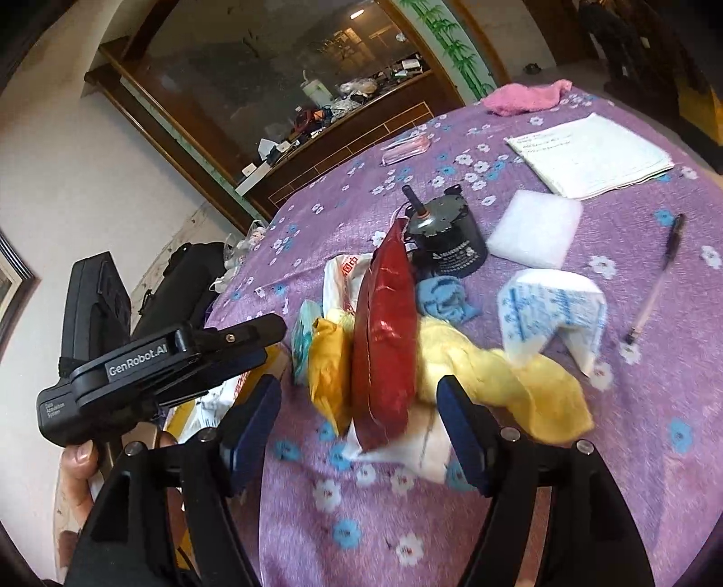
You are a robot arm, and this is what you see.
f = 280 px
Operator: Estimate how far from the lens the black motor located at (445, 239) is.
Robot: 20.6 cm
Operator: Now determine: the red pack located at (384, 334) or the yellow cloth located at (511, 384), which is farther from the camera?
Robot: The red pack
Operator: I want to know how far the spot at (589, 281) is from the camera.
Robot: 13.7 cm
